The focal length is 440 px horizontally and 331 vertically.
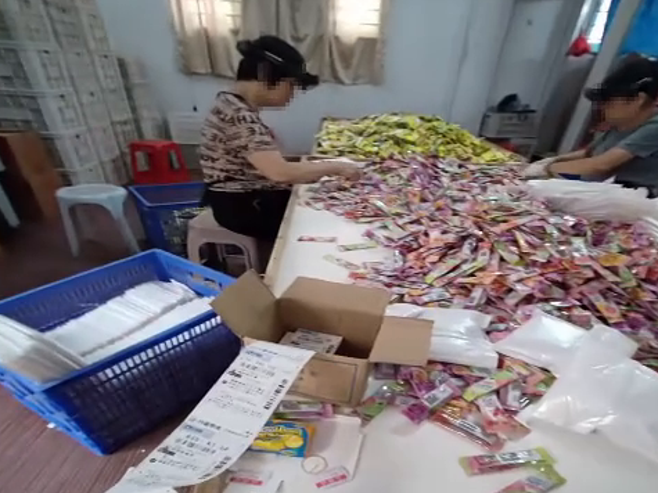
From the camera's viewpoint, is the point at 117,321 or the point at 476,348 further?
the point at 117,321

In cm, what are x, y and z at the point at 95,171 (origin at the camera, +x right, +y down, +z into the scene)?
(-178.9, -70.2, 378.8)

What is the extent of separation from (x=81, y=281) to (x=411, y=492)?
135.1cm

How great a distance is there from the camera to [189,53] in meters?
4.546

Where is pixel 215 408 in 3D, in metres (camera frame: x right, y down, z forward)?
(-0.125, 0.232, 0.447)

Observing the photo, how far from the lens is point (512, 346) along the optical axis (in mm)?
680

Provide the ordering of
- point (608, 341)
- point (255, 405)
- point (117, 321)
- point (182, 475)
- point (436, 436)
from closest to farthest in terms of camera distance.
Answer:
point (182, 475), point (255, 405), point (436, 436), point (608, 341), point (117, 321)

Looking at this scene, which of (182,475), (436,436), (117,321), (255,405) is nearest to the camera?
(182,475)

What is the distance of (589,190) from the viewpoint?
1.489m

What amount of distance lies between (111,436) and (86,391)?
0.257 m

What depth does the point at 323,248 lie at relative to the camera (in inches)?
47.00

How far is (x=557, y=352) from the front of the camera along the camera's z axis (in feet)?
2.109

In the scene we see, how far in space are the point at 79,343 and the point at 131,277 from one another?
0.365 metres

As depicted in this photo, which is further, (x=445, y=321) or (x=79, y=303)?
(x=79, y=303)

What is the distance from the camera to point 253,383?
477mm

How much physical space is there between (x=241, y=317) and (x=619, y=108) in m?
2.089

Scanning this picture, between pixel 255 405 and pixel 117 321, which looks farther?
pixel 117 321

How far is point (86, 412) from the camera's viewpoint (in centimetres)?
105.3

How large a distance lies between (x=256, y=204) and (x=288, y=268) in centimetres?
79.0

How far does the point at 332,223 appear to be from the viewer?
1.398 m

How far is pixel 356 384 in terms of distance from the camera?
0.552 meters

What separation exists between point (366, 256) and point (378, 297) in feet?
1.486

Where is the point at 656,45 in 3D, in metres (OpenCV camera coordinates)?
(2.399, -1.873, 3.679)
